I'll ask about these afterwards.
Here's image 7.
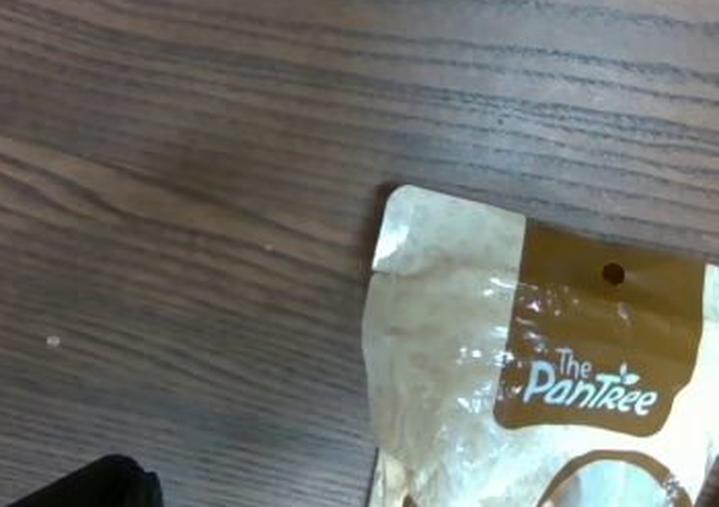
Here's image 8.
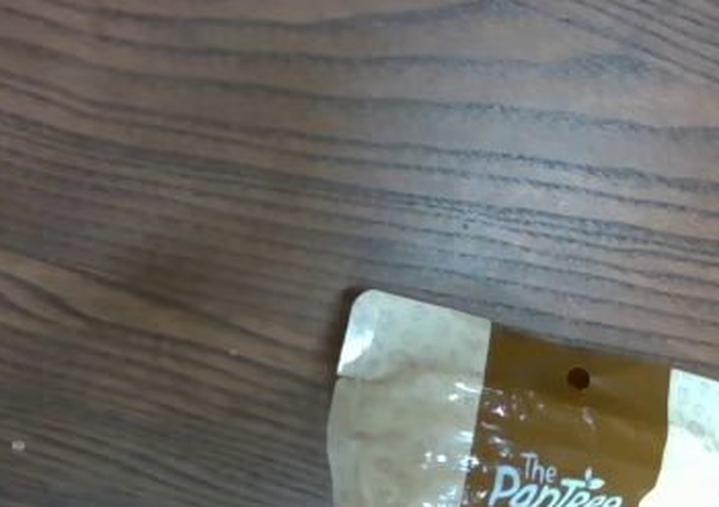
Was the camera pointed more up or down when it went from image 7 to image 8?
Up.
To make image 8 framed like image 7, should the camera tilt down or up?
Down.
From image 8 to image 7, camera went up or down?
Down.
